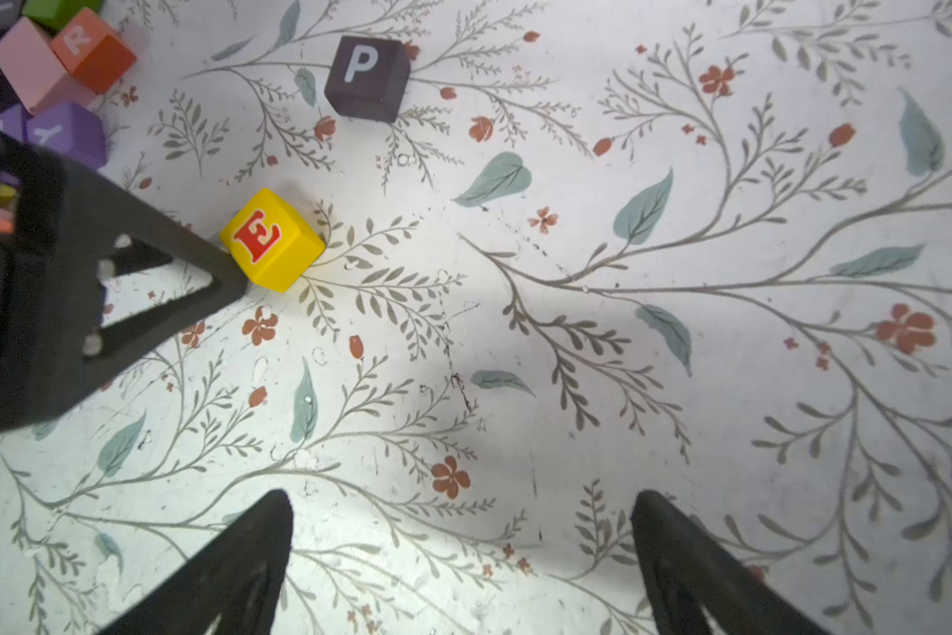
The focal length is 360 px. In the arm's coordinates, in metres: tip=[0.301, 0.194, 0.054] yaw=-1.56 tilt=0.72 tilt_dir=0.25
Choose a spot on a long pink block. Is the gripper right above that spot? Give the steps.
Long pink block: at (50, 84)
Spot straight below the gripper: (486, 483)
Error right in the image ~ -0.235 m
Error up in the image ~ 0.183 m
Image right, in the arm's axes = (cos(yaw), sin(yaw)) = (cos(-1.56), sin(-1.56)) = (0.011, -1.000)
Image up, in the arm's axes = (-sin(yaw), cos(yaw)) = (1.000, 0.011)
Move = error right * image right + error up * image up = -0.235 * (0.011, -1.000) + 0.183 * (1.000, 0.011) = (0.180, 0.237) m
Target = tip + move = (0.301, 0.194) + (0.180, 0.237) = (0.481, 0.431) m
Distance to move = sqrt(0.180**2 + 0.237**2) = 0.298 m
Lined up (within 0.02 m)? 0.298 >= 0.02, so no
